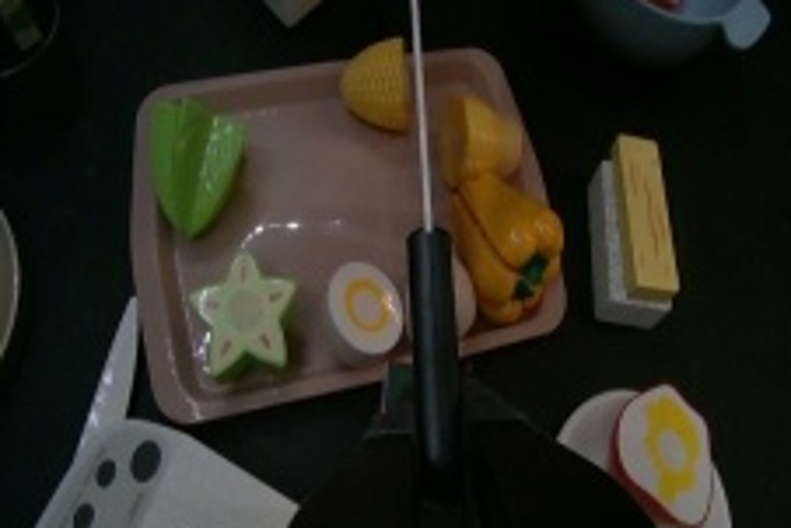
<question>open gripper how much for the yellow pepper, in mm? Roughly is fine.</question>
<answer>approx. 45 millimetres</answer>
<question>From the camera, how far is the plate seen at (x=320, y=190), in mm? Roughly is fine.</question>
<answer>approx. 280 millimetres</answer>
<question>Need depth of the yellow pepper from the camera. Answer in mm. Roughly is fine.</question>
<answer>approx. 244 millimetres</answer>
